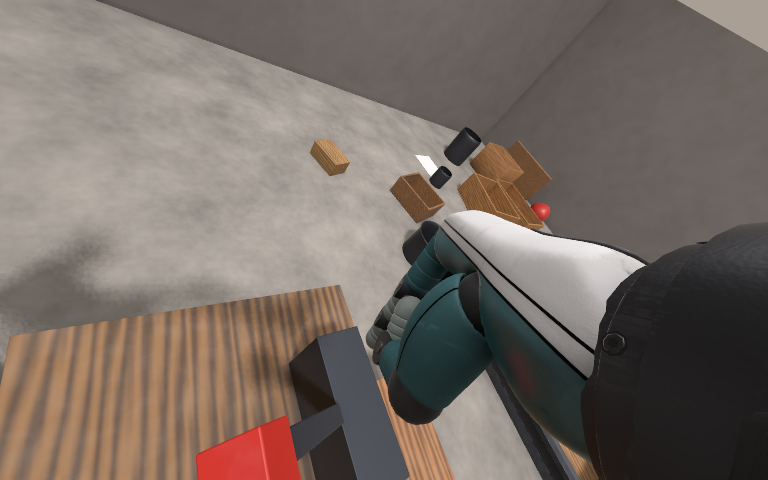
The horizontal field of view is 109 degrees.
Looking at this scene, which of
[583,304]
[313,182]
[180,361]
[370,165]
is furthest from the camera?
[370,165]

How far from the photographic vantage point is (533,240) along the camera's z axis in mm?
78

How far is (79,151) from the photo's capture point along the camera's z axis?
1.384 metres

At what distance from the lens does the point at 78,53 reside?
1.709m

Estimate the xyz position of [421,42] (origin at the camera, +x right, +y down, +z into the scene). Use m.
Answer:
(0.445, -2.342, 3.278)

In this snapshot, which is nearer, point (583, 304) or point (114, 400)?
point (583, 304)

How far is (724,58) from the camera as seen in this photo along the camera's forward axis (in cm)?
306.0

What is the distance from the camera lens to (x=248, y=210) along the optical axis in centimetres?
170.3

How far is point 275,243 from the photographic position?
167.0 centimetres

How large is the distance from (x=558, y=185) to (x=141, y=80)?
5040 mm

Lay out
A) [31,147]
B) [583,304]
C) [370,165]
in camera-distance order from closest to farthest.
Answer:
[583,304]
[31,147]
[370,165]

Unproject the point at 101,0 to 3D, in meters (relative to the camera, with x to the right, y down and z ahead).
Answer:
(-2.106, -1.786, 2.061)

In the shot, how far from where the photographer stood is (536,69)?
4368 mm

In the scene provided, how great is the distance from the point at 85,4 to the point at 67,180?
5.579ft

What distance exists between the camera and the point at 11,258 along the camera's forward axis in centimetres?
103.9

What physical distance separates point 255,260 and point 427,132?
11.009 ft

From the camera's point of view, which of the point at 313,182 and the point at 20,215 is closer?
the point at 20,215

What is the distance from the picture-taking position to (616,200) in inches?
150.13

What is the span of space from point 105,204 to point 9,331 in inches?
23.95

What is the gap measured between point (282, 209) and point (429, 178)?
192.5 cm

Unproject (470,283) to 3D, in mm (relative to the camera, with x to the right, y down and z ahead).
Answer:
(27, 14, 87)

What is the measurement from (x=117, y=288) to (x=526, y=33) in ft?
16.354
